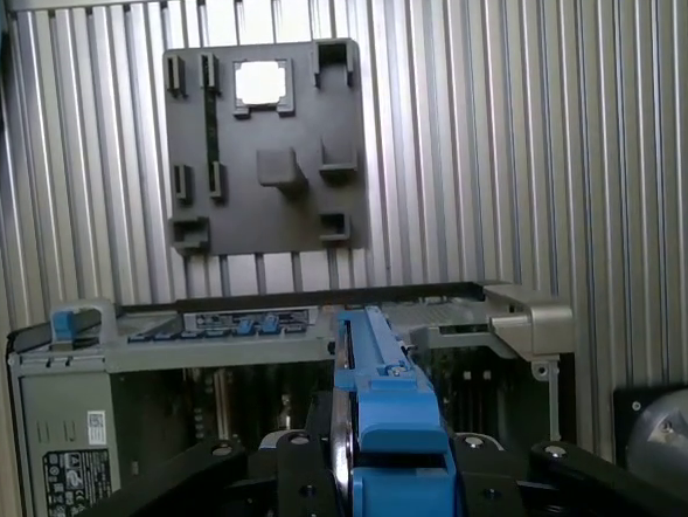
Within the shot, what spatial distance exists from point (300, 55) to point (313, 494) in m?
0.473

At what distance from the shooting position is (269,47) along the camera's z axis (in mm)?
479

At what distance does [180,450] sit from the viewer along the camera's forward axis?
45.3 centimetres

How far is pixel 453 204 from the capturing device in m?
0.494

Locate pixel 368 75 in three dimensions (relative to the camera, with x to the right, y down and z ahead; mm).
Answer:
(26, -194, 489)

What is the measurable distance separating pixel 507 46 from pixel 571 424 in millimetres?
381

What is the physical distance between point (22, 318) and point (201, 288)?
20.3cm

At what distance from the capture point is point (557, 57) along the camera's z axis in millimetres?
491

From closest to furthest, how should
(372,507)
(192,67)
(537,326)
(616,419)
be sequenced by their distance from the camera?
(372,507)
(537,326)
(192,67)
(616,419)

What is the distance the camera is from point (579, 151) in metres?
0.494

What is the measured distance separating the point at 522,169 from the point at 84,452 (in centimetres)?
48.2

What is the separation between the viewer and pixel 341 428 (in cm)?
10.8

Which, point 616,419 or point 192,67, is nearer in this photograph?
point 192,67

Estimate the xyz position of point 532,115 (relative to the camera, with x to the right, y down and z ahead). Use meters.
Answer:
(0.201, -0.153, 0.492)

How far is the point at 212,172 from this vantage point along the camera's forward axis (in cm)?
46.7

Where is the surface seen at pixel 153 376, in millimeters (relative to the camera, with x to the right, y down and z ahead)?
(-171, 105, 403)

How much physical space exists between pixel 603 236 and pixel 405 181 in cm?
22.4

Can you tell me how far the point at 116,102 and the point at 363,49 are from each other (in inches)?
10.68

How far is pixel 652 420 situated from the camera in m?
0.487

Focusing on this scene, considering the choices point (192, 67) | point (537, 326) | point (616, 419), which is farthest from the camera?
point (616, 419)

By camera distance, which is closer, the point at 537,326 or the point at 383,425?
the point at 383,425

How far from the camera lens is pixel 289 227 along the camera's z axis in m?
0.487

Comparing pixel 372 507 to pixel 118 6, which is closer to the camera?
pixel 372 507
